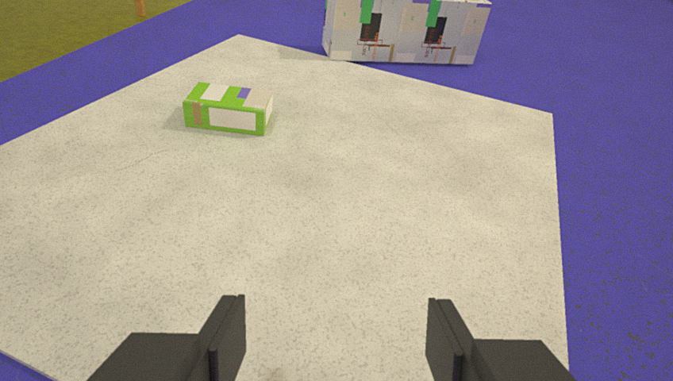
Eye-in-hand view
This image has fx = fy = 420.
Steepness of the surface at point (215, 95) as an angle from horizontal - 0 deg
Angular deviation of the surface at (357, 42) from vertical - 0 deg
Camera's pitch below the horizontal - 37 deg
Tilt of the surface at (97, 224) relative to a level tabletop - 0 deg
